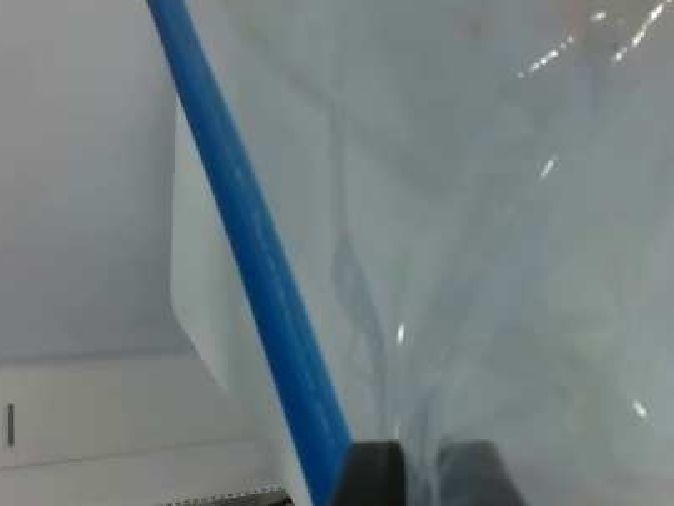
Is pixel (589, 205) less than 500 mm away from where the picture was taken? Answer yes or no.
yes

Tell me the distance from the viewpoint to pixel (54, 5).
752 mm

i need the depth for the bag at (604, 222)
303 mm

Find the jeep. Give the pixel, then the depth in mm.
not in view

